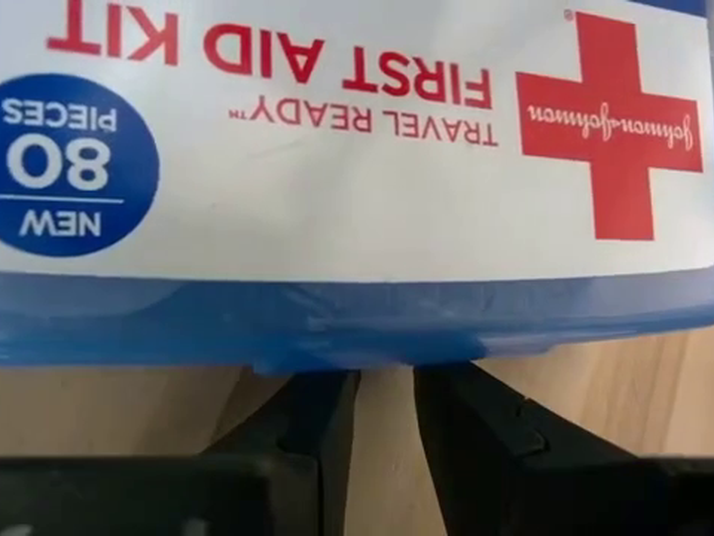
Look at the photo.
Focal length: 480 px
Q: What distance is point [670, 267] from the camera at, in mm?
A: 95 mm, roughly.
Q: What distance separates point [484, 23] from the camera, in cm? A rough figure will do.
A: Maybe 8 cm.
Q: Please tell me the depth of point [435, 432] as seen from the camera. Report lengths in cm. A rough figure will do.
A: 9 cm from the camera.
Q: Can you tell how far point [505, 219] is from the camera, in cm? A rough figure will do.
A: Around 8 cm.
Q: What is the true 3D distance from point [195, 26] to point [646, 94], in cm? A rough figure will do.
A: roughly 8 cm
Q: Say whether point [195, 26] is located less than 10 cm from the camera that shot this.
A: Yes.
